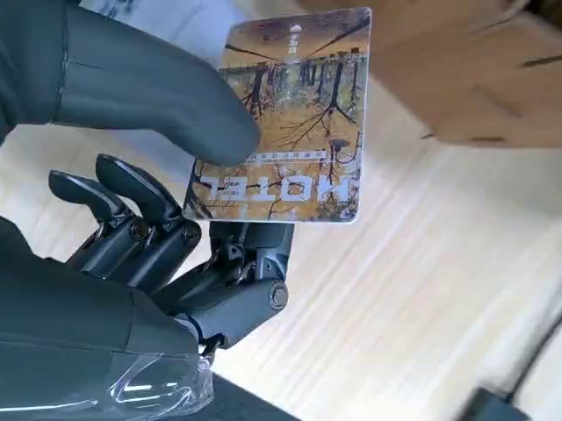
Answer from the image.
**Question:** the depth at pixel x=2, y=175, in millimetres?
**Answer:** 181 millimetres

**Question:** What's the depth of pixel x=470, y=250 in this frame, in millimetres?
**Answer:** 290 millimetres

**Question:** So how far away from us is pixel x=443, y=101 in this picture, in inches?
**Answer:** 8.6 inches

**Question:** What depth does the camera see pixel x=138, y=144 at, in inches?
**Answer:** 7.8 inches

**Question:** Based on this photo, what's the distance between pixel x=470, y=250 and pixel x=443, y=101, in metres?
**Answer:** 0.125 metres

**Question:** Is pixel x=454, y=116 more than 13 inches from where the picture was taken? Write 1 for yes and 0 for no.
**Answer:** 0

